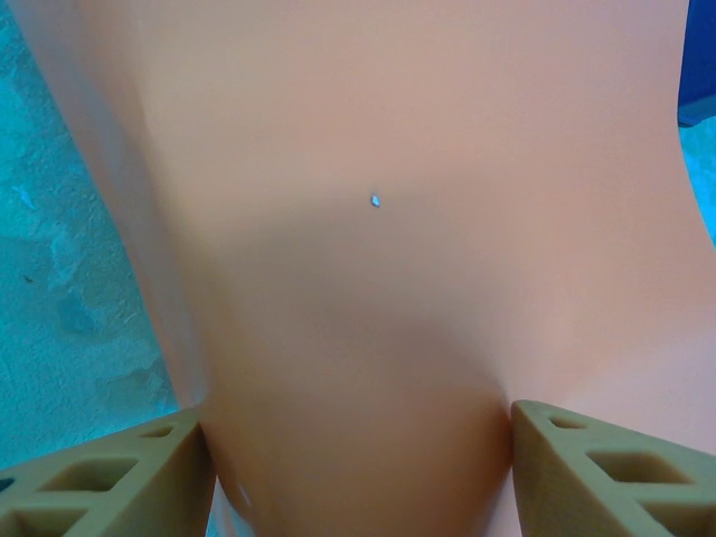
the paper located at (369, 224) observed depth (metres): 0.096
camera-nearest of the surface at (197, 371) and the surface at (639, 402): surface at (197, 371)
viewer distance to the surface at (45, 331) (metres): 0.102
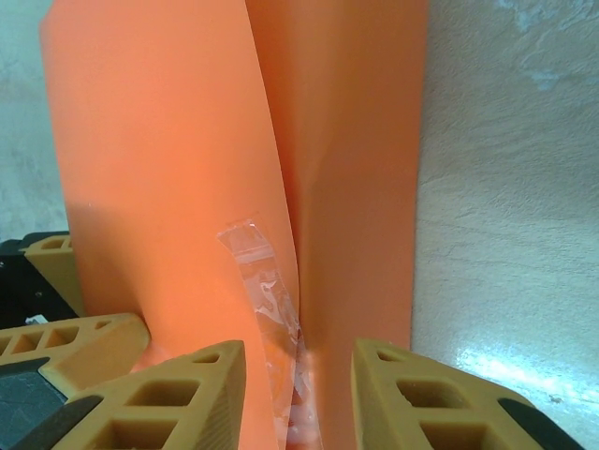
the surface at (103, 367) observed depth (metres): 0.145
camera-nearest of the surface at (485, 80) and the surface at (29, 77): surface at (485, 80)
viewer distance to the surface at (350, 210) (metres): 0.097
